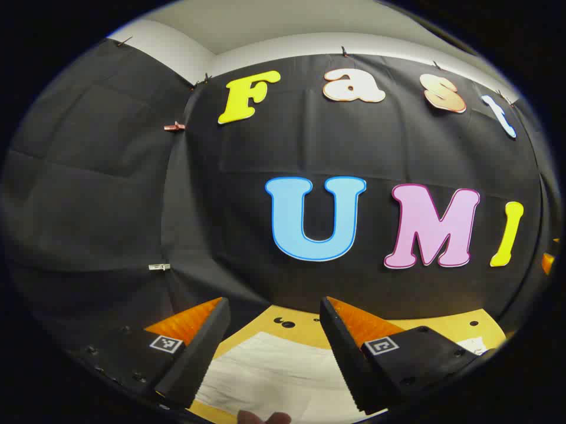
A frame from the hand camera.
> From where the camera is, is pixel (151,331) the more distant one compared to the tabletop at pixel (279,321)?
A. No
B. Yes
A. No
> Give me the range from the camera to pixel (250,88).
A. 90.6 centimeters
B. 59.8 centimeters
B. 59.8 centimeters
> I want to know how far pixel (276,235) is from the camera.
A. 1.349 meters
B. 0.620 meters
B. 0.620 meters
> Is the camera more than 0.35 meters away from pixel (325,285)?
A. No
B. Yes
B. Yes
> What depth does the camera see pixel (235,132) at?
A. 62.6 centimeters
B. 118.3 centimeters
A. 62.6 centimeters
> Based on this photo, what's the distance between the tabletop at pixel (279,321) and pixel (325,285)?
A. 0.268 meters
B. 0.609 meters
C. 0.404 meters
A. 0.268 meters
